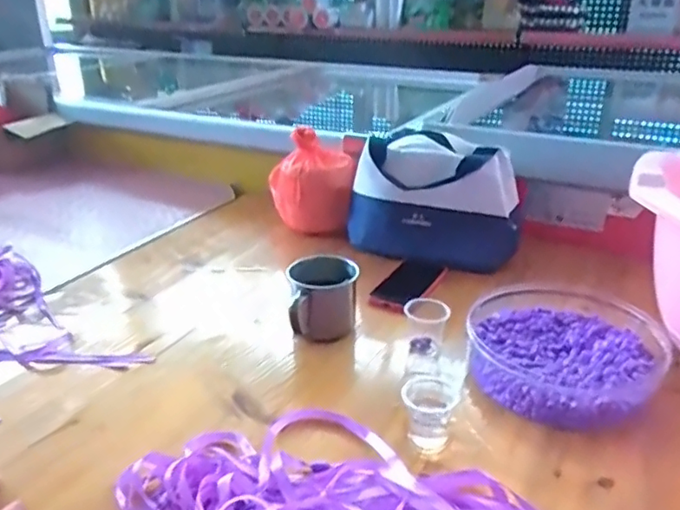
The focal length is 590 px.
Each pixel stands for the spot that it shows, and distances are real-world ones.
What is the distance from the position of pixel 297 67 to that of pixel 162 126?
25.75 inches

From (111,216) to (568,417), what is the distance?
85.4 centimetres

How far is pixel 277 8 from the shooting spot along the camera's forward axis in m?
2.626

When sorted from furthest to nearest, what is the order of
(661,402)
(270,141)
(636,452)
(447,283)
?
(270,141)
(447,283)
(661,402)
(636,452)

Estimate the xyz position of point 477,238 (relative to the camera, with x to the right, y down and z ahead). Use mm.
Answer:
(199, -23, 857)

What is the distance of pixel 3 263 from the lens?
83.8 centimetres

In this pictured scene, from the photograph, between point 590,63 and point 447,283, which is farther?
point 590,63

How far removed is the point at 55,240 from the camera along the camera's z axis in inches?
39.76

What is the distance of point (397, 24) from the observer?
2417 millimetres

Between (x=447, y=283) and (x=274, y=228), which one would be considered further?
(x=274, y=228)

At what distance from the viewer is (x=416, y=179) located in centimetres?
85.9

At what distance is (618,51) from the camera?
2.299 m

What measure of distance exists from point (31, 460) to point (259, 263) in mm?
436

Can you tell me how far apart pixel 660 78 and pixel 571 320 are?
198.8 centimetres

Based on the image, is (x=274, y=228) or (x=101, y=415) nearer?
(x=101, y=415)

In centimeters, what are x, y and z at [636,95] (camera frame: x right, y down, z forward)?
(116.0, -62.3, 231.9)

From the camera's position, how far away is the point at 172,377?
639mm

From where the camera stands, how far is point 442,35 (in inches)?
96.55

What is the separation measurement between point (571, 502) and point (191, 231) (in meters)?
0.756

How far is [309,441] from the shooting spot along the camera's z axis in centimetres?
56.5

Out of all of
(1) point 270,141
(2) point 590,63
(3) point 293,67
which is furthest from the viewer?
(2) point 590,63

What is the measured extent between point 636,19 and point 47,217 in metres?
2.170

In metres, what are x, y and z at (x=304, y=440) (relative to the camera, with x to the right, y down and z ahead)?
(-0.034, 0.177, 0.565)
